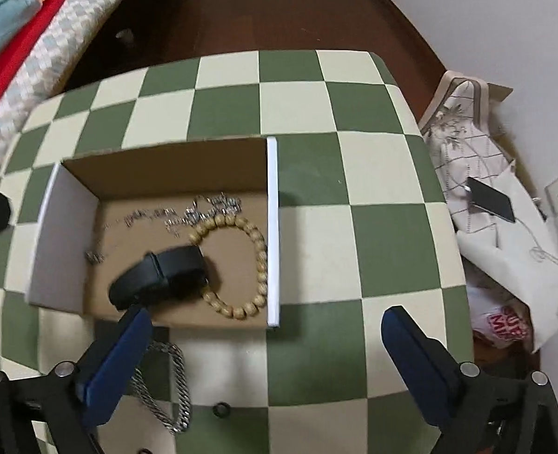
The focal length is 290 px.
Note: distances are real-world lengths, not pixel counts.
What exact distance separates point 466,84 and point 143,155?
673 mm

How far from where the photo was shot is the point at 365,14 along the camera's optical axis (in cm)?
114.0

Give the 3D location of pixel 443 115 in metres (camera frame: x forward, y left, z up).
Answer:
(0.544, -0.379, 0.254)

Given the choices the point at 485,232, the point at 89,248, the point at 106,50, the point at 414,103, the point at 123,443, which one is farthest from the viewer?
the point at 106,50

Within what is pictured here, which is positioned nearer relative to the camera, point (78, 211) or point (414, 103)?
point (78, 211)

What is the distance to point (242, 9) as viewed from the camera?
113.8 cm

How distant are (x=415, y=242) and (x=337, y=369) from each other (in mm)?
126

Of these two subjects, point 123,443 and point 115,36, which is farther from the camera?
point 115,36

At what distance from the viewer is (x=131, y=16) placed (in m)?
1.190

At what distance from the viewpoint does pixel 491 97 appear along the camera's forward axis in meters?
0.527

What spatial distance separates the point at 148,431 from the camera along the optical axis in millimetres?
172

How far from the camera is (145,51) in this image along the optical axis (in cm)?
102.1

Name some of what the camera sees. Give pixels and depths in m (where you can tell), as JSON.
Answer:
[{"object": "open cardboard box", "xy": [175, 172], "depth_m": 0.214}, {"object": "wooden bead bracelet", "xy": [259, 255]}, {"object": "thick silver chain", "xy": [175, 395]}, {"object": "black band", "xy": [161, 272]}]

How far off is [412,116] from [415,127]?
0.061ft

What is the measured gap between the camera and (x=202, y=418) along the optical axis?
0.180 m

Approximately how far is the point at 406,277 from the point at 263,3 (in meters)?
1.546

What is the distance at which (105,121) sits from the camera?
0.287m

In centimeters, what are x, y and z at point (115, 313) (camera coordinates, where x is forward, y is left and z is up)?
(20.8, 13.9, -7.4)
